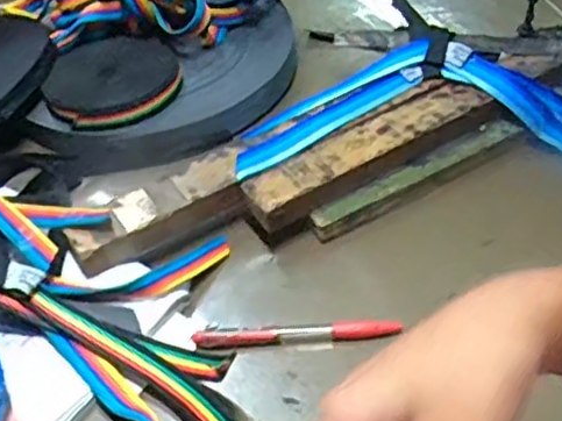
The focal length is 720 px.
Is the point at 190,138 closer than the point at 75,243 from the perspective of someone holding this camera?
No

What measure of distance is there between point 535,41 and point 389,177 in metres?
0.209

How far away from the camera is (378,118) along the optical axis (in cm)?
54.8

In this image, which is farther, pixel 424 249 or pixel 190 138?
pixel 190 138

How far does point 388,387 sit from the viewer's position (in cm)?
24.9

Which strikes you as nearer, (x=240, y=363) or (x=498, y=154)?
(x=240, y=363)

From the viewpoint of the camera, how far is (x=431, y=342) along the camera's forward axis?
0.254m

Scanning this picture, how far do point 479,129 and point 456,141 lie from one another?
2.4cm

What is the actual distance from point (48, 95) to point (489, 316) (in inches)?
17.77

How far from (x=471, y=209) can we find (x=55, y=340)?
0.978ft

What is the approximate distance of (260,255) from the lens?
0.528 metres

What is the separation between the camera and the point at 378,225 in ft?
1.731

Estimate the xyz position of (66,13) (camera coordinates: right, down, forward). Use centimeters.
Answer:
(-19.8, -18.5, 69.1)

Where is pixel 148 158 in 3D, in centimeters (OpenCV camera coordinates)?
(-11.0, -4.4, 62.3)

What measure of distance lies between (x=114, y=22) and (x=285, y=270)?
11.84 inches

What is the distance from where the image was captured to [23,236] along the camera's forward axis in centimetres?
50.4

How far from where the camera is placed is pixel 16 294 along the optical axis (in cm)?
47.1

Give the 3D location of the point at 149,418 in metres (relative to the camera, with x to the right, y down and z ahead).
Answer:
(-0.074, 0.119, 0.439)

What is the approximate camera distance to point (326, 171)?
1.712 feet

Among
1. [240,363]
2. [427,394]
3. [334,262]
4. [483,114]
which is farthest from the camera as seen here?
[483,114]

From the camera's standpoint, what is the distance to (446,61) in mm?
580

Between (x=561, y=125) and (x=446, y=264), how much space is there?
17.5 cm

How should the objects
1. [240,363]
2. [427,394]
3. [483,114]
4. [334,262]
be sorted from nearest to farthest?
[427,394] → [240,363] → [334,262] → [483,114]
